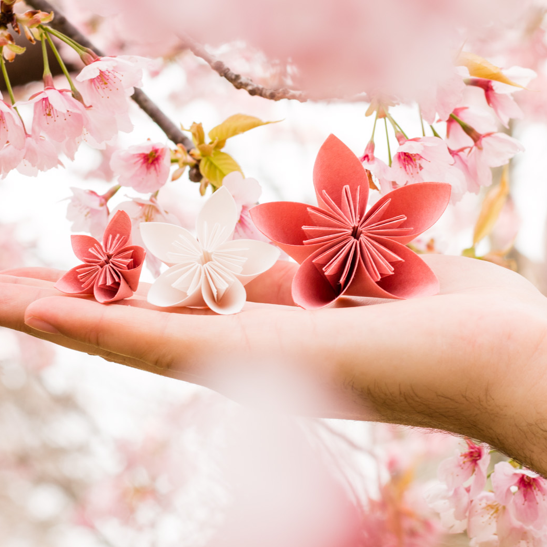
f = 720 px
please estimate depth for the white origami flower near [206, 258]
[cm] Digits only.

21.7

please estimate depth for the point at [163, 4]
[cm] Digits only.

13.4

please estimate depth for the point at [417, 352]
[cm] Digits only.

20.0

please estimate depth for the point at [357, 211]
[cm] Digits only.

21.6

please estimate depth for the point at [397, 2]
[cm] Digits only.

12.1

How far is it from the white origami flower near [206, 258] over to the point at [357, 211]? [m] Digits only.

0.048

